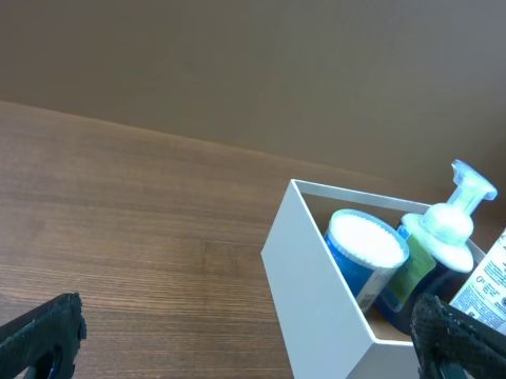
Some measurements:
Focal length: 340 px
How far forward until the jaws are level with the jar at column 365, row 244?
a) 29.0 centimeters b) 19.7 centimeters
b
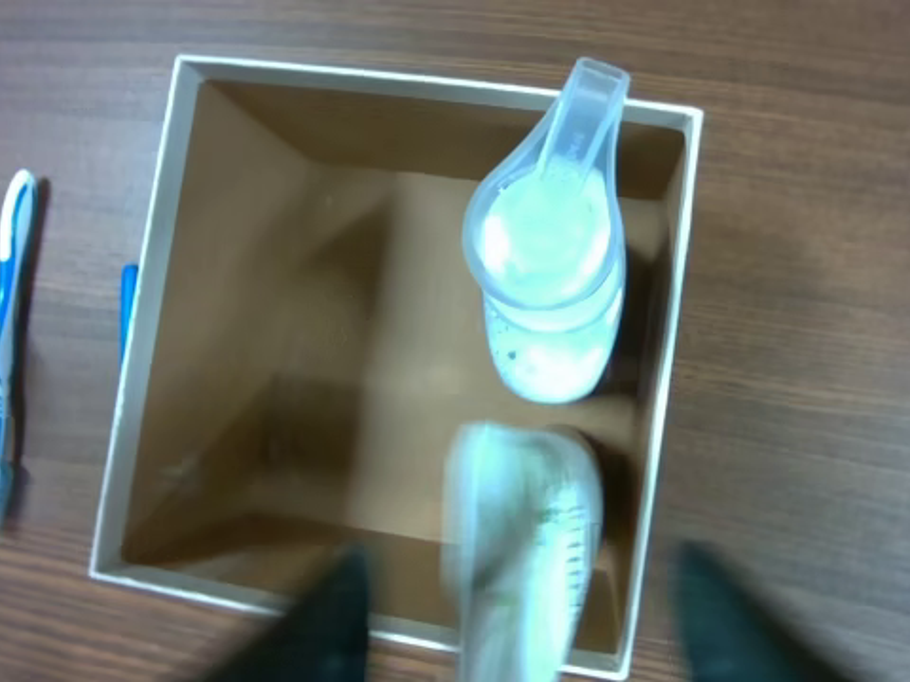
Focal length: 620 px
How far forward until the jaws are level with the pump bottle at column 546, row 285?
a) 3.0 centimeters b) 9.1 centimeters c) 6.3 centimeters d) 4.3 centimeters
c
